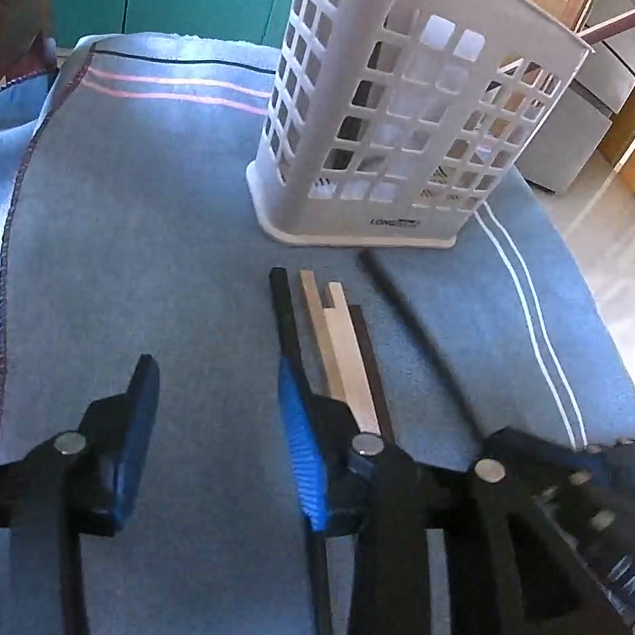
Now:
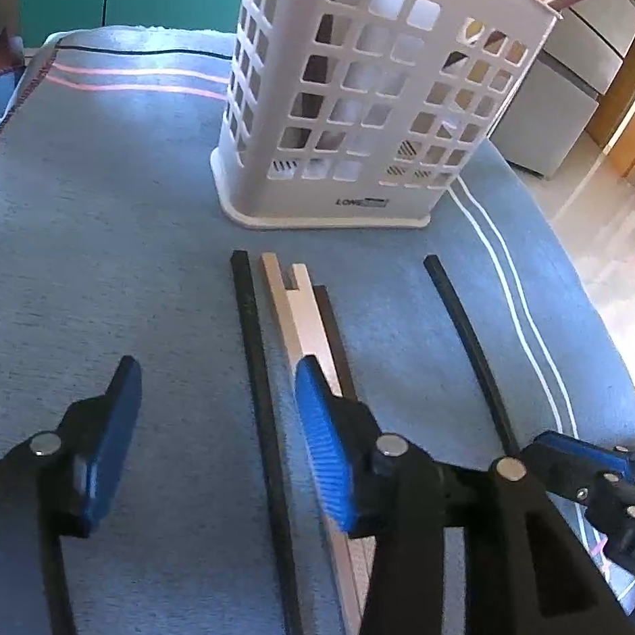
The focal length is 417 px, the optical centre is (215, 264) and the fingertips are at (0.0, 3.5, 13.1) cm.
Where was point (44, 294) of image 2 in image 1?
[85, 306]
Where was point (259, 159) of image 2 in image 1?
[302, 179]
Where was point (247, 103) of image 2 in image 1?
[292, 123]
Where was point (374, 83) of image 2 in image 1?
[417, 110]
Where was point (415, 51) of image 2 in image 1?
[459, 80]
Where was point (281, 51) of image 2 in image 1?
[333, 75]
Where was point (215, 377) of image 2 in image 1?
[249, 392]
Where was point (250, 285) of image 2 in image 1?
[289, 302]
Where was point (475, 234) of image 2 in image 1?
[499, 257]
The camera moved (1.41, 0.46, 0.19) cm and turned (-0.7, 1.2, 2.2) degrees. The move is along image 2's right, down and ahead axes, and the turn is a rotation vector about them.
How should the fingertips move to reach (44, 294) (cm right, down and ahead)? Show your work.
Match in image 1: (85, 306)
Lens distortion: too large to triangulate
Depth by eye ~ 15.2 cm
Right of the camera ~ -6.6 cm
Down from the camera ~ 1.2 cm
Offset = (right, down, depth) - fingertips = (-6.6, 1.2, 15.2) - (0.0, 3.5, 13.1) = (-6.6, -2.3, 2.1) cm
Would closing now pinch that exact spot? no
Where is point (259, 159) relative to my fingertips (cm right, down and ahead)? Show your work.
Match in image 1: (302, 179)
Lens distortion: small
Without the rotation = (302, 179) rotated by (0.7, -1.2, -2.2) degrees = (290, 171)
Shift in x = 290 - 259 = 31 px
Pixels from centre = 290 - 215 = 75 px
Depth = (focal length * move right - pixels from centre * move ahead) / shift = (417 * 1.41 - 75 * 0.19) / 31 = (587.97 - 14.25) / 31 = 573.72 / 31 = 18.5 cm
Right of the camera = (x - centre x) * depth / focal length = (259 - 215) * 18.5 / 417 = 2.0 cm
Down from the camera = (y - centre y) * depth / focal length = (159 - 264) * 18.5 / 417 = -4.7 cm
Offset = (right, down, depth) - fingertips = (2.0, -4.7, 18.5) - (0.0, 3.5, 13.1) = (2.0, -8.2, 5.4) cm
Would closing now pinch that exact spot? no
